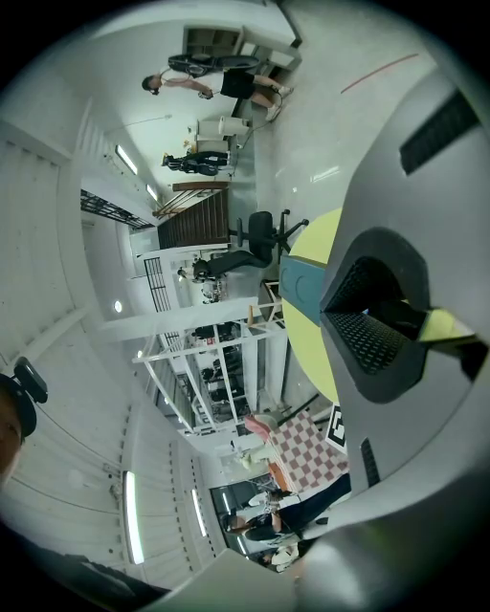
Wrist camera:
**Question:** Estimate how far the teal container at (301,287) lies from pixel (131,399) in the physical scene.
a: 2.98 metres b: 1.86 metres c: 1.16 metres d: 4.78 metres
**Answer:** a

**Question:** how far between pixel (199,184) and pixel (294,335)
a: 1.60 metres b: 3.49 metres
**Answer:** b

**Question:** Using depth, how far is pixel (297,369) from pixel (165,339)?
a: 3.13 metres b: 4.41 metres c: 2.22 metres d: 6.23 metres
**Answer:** d

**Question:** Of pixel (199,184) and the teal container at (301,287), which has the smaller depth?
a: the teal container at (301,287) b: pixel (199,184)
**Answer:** a

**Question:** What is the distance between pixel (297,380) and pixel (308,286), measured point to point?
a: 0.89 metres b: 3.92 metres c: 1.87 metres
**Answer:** c

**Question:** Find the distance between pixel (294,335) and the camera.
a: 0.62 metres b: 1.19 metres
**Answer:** a

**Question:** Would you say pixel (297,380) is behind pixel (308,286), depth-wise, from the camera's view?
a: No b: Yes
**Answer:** b

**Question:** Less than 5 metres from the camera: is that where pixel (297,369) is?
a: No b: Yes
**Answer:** b

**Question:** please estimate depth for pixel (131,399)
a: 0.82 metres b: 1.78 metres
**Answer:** b

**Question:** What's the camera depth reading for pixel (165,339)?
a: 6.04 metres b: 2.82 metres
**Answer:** a

